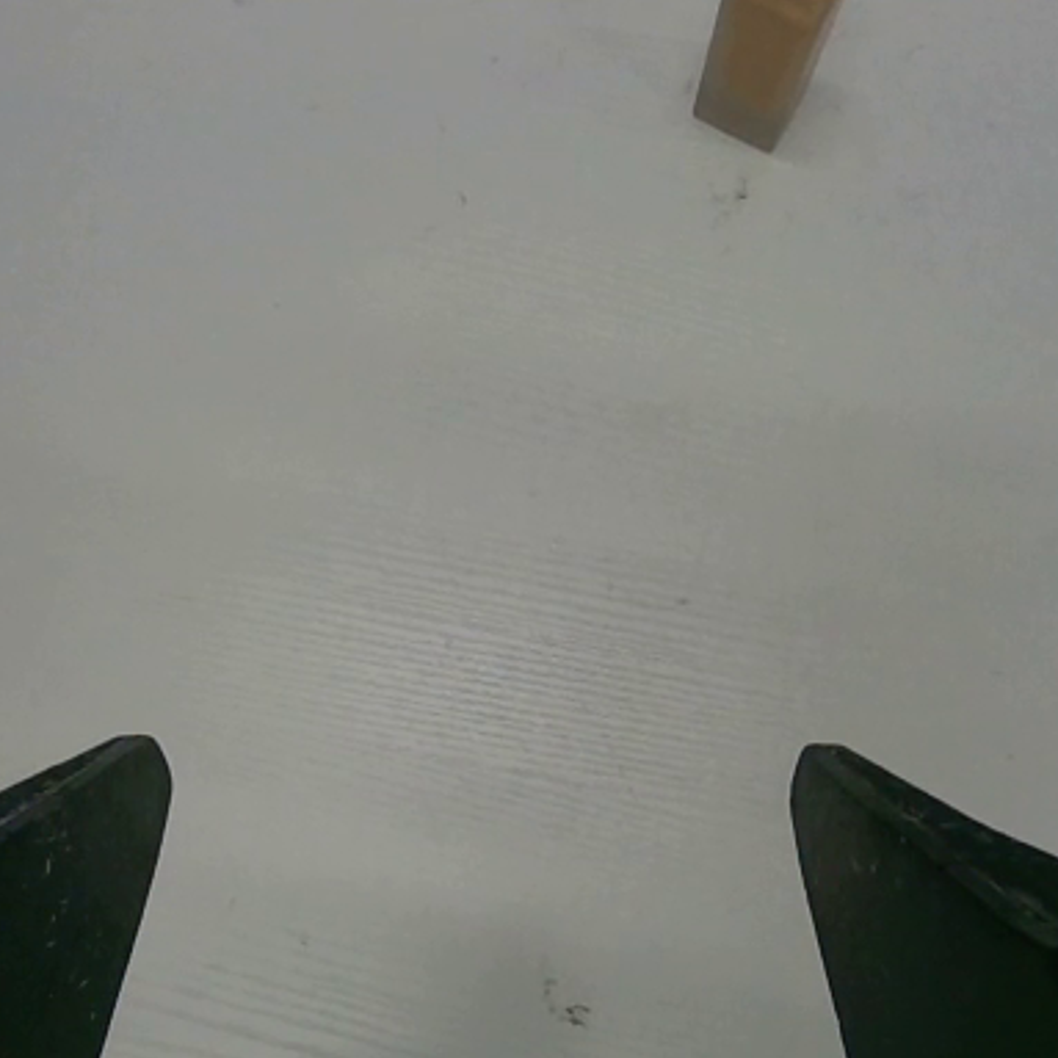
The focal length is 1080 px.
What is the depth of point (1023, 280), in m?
0.361
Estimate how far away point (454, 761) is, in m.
0.333
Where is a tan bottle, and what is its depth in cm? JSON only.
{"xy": [780, 1], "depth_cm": 30.7}
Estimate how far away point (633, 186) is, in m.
0.366
